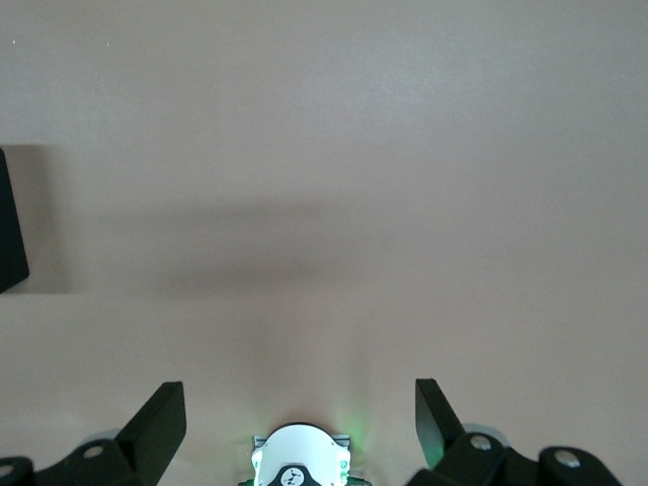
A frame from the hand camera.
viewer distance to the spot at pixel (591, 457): 0.096 metres
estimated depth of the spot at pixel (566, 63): 0.556 metres
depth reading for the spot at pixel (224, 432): 0.751 metres
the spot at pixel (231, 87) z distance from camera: 0.580 metres
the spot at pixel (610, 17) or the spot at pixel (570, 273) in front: the spot at pixel (610, 17)
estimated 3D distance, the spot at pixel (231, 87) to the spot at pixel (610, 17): 0.541 metres
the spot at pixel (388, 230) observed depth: 0.631 metres
